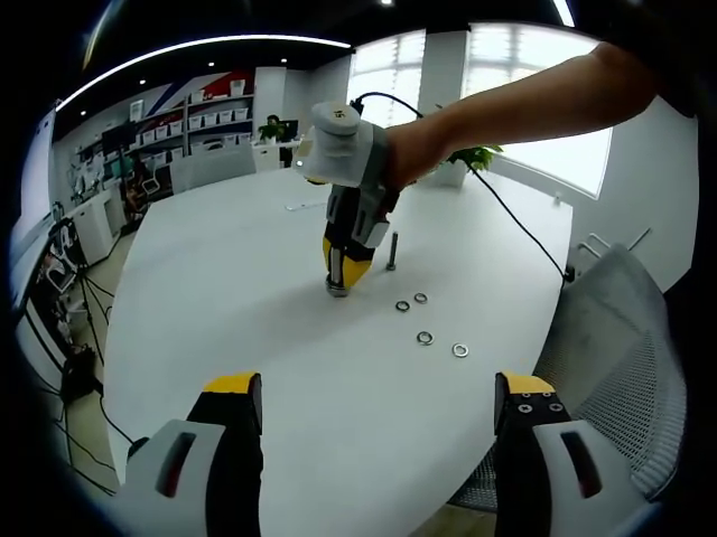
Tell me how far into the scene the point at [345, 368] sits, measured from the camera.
Its depth is about 211 millimetres.

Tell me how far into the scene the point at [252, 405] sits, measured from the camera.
Its depth is about 75 millimetres.

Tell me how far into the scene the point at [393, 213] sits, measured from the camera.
Its depth is about 576 millimetres.

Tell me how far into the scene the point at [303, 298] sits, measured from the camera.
Its depth is about 289 millimetres.

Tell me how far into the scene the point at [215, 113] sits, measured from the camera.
Its depth is about 3020 millimetres.

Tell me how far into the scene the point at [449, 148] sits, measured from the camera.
Its depth is about 203 millimetres.

